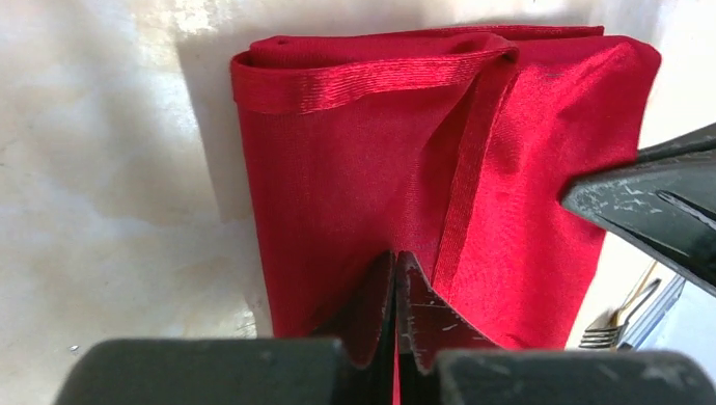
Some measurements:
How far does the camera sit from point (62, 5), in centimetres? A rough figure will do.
8 cm.
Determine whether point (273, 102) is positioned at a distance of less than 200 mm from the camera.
Yes.
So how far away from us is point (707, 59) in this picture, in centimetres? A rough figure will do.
31 cm.
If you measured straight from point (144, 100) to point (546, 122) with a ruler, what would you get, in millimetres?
130 mm.
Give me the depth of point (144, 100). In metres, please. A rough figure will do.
0.09 m.
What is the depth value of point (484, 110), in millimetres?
132 mm.
